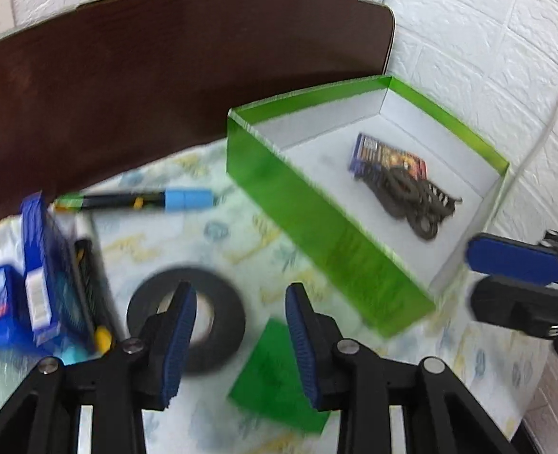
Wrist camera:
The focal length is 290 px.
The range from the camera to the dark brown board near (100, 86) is 6.4 in.
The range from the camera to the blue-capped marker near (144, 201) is 8.4 in.
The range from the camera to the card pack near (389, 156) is 12.1 in.
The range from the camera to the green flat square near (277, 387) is 5.5 in.
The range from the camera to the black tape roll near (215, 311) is 6.8 in.
